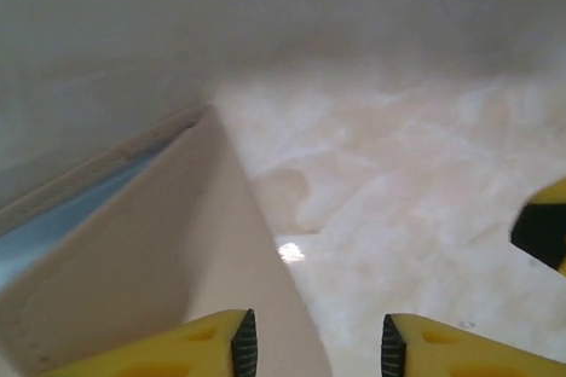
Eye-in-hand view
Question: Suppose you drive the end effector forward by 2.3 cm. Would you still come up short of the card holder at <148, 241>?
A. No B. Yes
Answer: A.

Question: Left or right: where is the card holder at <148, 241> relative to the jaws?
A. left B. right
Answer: A.

